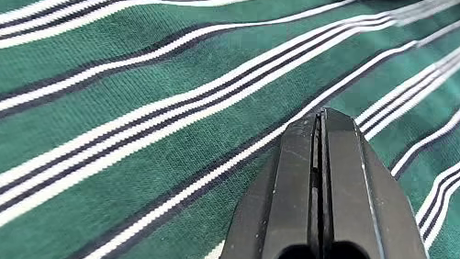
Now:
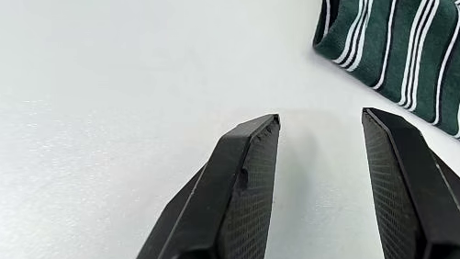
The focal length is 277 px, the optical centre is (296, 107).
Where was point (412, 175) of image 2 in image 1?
on the gripper
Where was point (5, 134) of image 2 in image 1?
out of view
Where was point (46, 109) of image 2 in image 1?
out of view
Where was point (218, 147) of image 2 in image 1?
on the gripper
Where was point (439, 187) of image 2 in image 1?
on the gripper
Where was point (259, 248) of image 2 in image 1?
on the gripper
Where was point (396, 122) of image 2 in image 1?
on the gripper
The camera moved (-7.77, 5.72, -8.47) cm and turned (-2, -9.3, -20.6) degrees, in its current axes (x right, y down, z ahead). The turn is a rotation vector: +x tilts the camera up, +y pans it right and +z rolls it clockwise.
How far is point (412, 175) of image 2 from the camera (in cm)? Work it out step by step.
Same point in image 1: it moves with the camera, so can't triangulate
Depth ≈ 6.2 cm
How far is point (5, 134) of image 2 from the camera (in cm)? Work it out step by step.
Same point in image 1: out of view, so can't triangulate
Depth ≈ 9.1 cm
